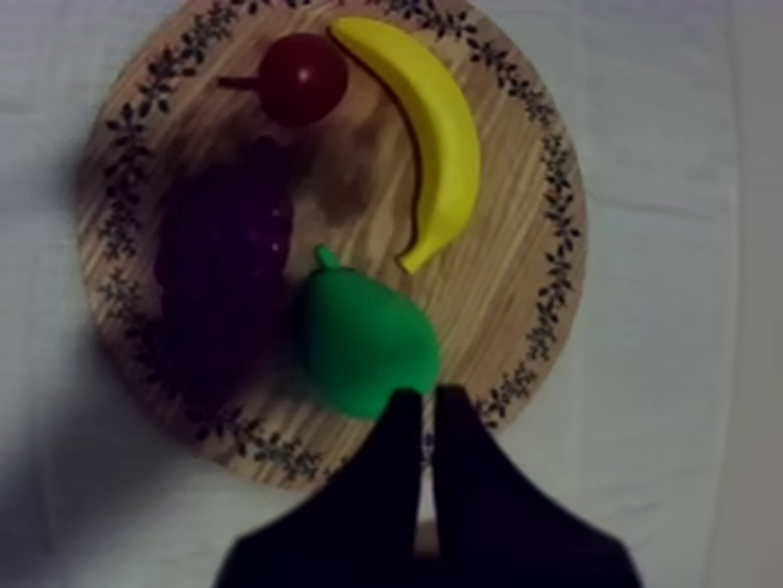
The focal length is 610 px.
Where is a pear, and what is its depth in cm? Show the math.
Location: (366, 332)
Edge pixels: (323, 400), (393, 290)
Apparent size = √((393 − 323)² + (400 − 290)²) = 130 px
Actual size ≈ 6.3 cm
Distance = focal length × actual size / apparent size = 610 × 6.3 / 130 = 29.6 cm
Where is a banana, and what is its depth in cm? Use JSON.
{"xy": [385, 47], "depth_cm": 30.9}
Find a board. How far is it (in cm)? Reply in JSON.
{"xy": [494, 291], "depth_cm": 37.1}
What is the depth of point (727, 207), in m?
0.497
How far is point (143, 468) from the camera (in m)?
0.277
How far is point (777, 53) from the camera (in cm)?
46.7
